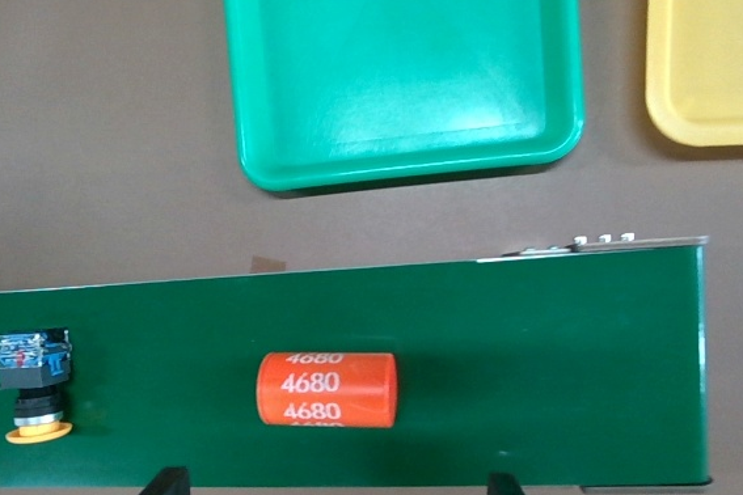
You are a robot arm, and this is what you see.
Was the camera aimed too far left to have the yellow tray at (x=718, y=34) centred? yes
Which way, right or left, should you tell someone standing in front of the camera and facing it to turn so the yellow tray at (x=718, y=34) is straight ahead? left
